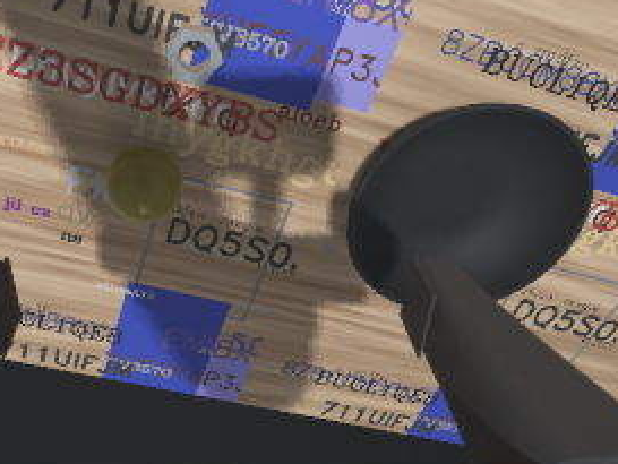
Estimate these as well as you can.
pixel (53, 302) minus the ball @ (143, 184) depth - 7.8cm
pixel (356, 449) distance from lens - 193.8cm
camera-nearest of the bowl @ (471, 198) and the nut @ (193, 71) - The nut
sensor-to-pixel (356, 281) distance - 39.7cm
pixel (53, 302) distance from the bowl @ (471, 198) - 27.2cm
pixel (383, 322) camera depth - 42.1cm
